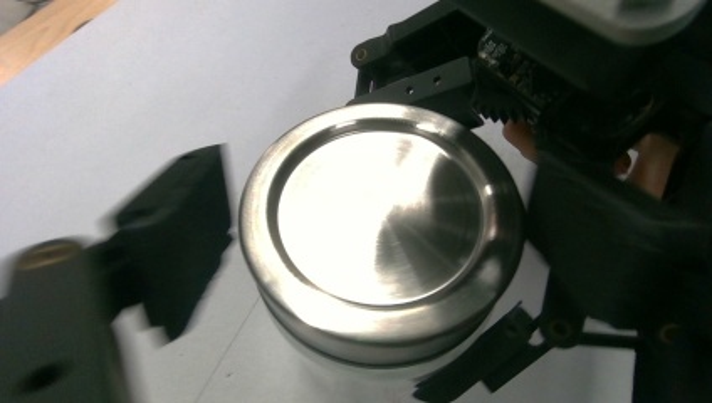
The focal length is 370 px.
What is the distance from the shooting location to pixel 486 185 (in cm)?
8.5

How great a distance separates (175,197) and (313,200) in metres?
0.030

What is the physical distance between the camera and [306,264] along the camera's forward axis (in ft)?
0.259

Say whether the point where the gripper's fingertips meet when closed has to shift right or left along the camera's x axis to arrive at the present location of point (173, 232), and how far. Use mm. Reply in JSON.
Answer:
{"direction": "left", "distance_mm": 41}

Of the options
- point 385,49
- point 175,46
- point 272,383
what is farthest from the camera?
point 175,46

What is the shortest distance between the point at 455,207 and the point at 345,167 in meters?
0.028

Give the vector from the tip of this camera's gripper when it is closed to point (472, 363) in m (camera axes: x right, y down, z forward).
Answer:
(0.030, 0.053, 0.000)

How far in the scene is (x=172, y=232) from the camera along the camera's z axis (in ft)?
0.237

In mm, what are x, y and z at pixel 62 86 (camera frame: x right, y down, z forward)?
(-252, -99, 310)

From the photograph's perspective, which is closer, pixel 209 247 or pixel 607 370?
pixel 209 247

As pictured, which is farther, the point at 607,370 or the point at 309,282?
the point at 607,370

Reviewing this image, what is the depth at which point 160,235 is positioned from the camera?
0.069 metres

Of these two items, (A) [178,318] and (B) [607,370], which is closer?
(A) [178,318]

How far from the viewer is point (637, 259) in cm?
6.2

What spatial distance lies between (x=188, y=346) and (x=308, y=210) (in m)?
0.165

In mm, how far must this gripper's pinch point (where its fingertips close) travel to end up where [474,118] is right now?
50

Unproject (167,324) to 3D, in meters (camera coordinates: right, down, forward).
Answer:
(-0.039, 0.025, 0.074)

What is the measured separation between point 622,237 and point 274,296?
0.066 meters

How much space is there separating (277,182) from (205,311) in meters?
0.160

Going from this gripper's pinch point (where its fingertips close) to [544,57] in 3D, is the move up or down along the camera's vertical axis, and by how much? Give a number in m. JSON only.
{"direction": "up", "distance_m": 0.025}

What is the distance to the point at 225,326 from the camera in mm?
209

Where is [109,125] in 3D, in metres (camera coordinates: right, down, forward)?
(-0.195, -0.061, 0.287)

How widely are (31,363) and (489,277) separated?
7.7 centimetres

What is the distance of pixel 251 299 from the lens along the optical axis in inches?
8.54

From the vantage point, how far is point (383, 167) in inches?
3.53

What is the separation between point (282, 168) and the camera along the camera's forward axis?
8.9 centimetres

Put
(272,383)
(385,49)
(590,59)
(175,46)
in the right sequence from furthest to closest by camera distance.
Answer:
(175,46)
(272,383)
(385,49)
(590,59)
